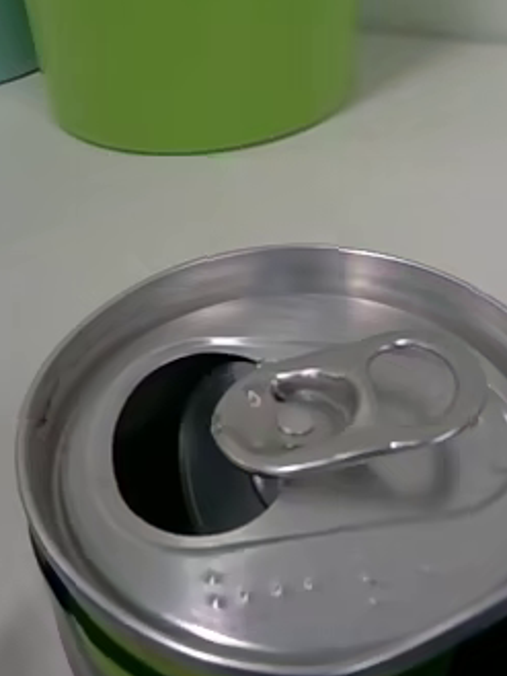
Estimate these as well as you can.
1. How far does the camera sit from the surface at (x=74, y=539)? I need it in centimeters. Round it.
7
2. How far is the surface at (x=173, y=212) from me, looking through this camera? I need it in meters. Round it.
0.30
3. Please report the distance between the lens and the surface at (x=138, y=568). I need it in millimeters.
67
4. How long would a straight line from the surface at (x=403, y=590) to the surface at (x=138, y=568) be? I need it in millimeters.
21
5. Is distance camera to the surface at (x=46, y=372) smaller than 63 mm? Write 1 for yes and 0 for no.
0
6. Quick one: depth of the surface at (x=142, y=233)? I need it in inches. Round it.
12
